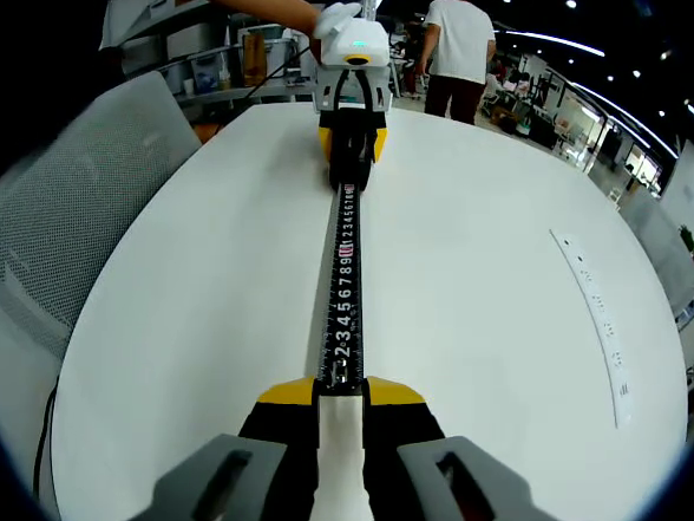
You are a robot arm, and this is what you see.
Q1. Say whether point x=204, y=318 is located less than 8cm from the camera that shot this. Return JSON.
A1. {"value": false}

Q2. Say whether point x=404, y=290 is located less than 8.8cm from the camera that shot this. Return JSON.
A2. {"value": false}

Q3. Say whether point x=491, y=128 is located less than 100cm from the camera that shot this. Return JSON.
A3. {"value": false}

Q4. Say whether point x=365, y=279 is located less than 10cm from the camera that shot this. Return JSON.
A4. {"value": false}

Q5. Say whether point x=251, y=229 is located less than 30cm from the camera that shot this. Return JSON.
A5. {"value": true}

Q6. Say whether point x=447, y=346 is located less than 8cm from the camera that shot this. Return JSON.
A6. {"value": false}

